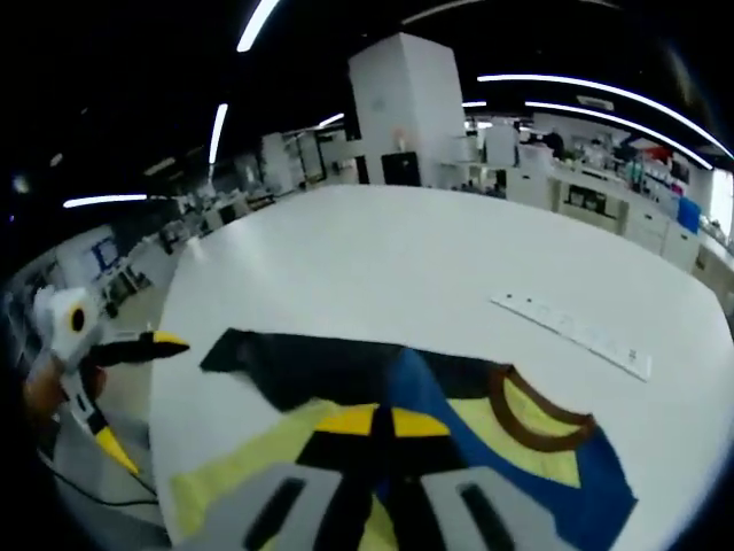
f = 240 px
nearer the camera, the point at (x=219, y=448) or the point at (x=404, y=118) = The point at (x=219, y=448)
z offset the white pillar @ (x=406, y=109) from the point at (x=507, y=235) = 1686 mm
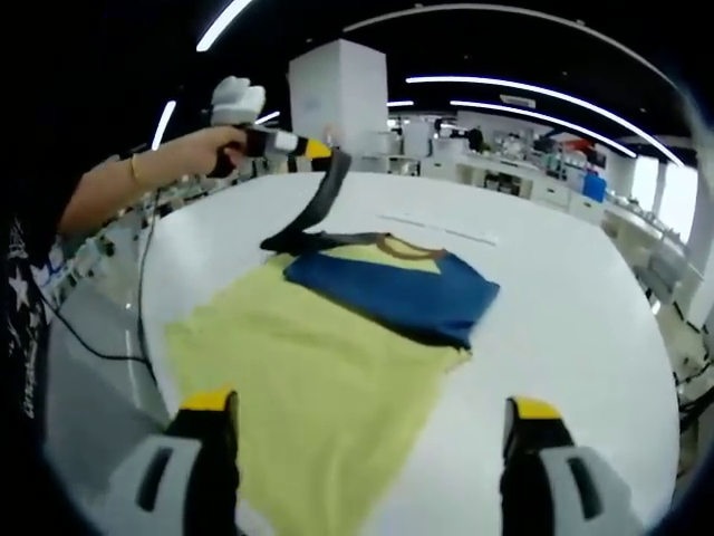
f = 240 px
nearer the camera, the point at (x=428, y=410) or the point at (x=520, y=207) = The point at (x=428, y=410)
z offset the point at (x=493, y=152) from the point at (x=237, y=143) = 4092 mm
